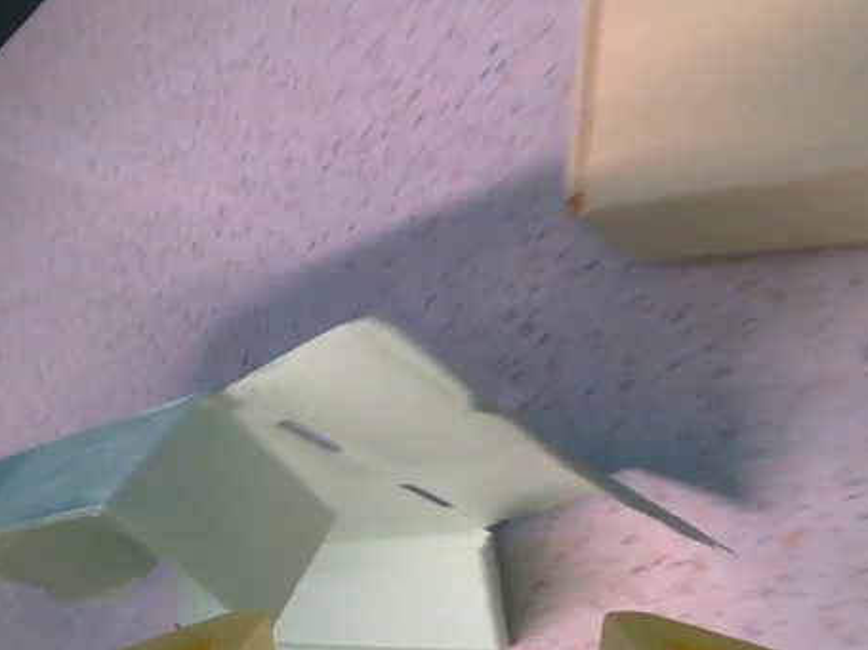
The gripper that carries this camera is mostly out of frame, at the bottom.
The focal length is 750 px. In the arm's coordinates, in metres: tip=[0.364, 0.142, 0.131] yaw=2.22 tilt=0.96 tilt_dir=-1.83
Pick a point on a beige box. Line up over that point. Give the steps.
Beige box: pixel (806, 77)
Where the gripper would land: (760, 600)
Gap right in the image: about 0.035 m
Gap up in the image: about 0.104 m
Image right, in the arm's axes = (cos(yaw), sin(yaw)) = (cos(2.22), sin(2.22)) = (-0.605, 0.797)
Image up, in the arm's axes = (-sin(yaw), cos(yaw)) = (-0.797, -0.605)
Move = gap right * image right + gap up * image up = 0.035 * (-0.605, 0.797) + 0.104 * (-0.797, -0.605) = (-0.104, -0.035) m
Target = tip + move = (0.364, 0.142) + (-0.104, -0.035) = (0.260, 0.107) m
Distance to move = sqrt((-0.104)^2 + (-0.035)^2) = 0.110 m
Lined up already (within 0.02 m)? 0.110 >= 0.02, so no
